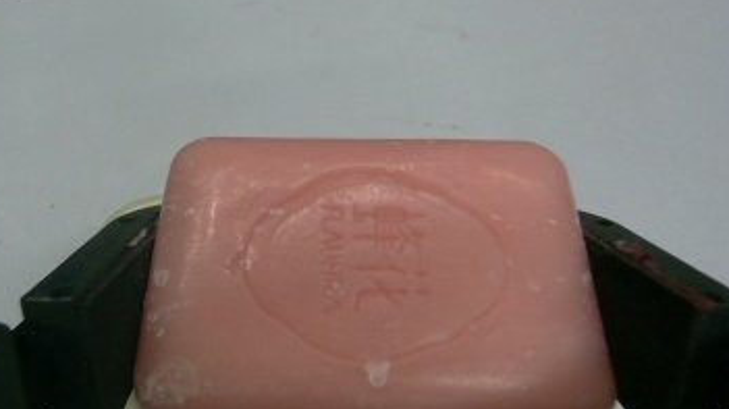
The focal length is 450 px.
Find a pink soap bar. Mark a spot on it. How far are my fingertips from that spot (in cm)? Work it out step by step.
Where the fingertips would meet: at (352, 229), depth ~ 11.2 cm
Pink soap bar: at (370, 295), depth ~ 7.2 cm
Ahead = object depth - fingertip depth = 7.2 - 11.2 = -4.0 cm
Right of the fingertips ~ -0.1 cm
Down from the fingertips ~ 0.8 cm
Straight-line distance = sqrt(ahead**2 + right**2 + down**2) = sqrt((-4.0)**2 + (-0.1)**2 + 0.8**2) = 4.1 cm
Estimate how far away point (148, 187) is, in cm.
20.8
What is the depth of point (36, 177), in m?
0.209
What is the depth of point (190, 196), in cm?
7.9
